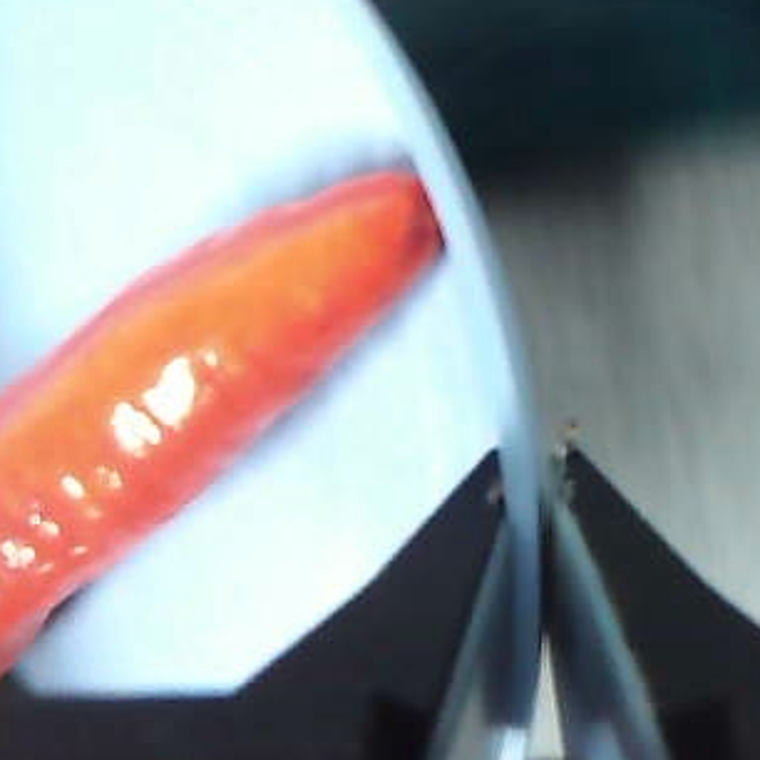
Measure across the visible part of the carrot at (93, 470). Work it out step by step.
Real size ≈ 3.0 cm
Edges: (25, 378), (141, 536)
Apparent size = √((141 − 25)² + (536 − 378)²) = 196 px
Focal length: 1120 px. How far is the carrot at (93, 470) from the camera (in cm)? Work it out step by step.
Depth = focal length × real size ÷ apparent size = 1120 × 3.0 ÷ 196 = 17.1 cm
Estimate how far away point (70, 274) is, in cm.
18.9
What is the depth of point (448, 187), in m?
0.124
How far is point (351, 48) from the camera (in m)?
0.151
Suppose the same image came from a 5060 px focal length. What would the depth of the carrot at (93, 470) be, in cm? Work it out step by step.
Depth = focal length × real size ÷ apparent size = 5060 × 3.0 ÷ 196 = 77.4 cm
